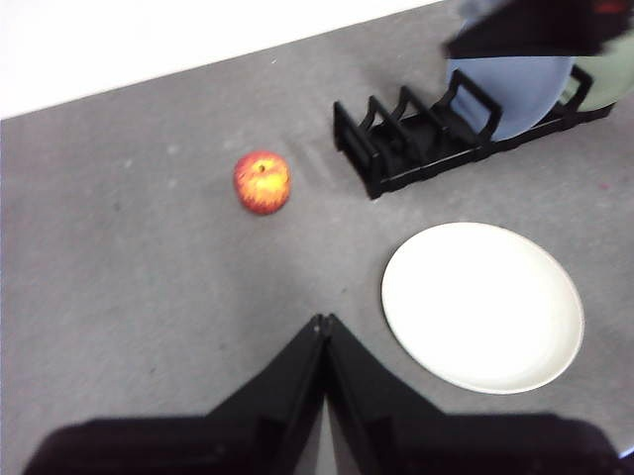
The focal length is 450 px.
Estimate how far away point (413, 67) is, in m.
0.762
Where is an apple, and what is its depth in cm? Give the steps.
Position in the image: (261, 173)
Edges: (262, 150), (262, 214)
Size in the image = 214 - 150 = 64 px
Physical size ≈ 7.9 cm
Depth = focal length × physical size / size in the image = 450 × 7.9 / 64 = 55.5 cm
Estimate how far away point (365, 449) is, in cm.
7.4
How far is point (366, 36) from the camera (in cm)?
82.9
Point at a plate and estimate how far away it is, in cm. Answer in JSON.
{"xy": [482, 307], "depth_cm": 48.1}
